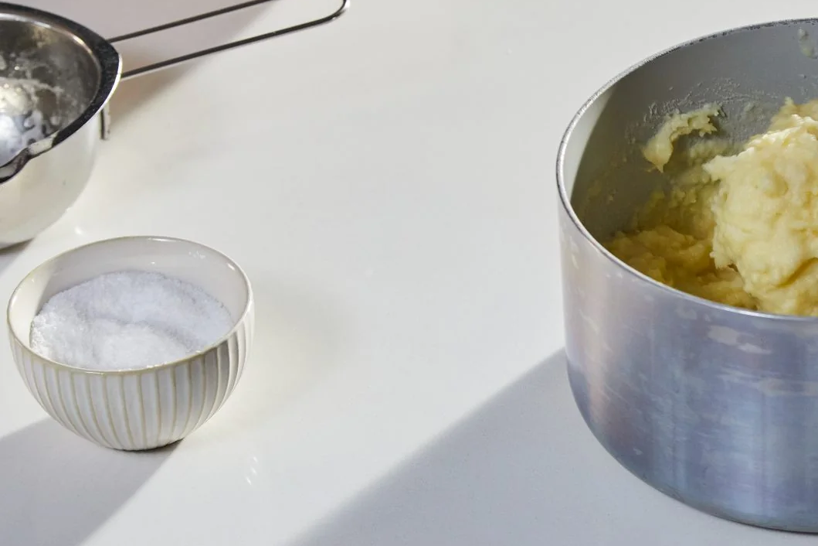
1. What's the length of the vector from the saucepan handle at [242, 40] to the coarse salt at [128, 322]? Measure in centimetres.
22.7cm
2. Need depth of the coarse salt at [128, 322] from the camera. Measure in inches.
36.1in
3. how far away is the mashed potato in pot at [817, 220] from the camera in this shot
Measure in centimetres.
91.6cm
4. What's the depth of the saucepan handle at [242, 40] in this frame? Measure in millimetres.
1110mm
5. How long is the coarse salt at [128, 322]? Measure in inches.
2.9in
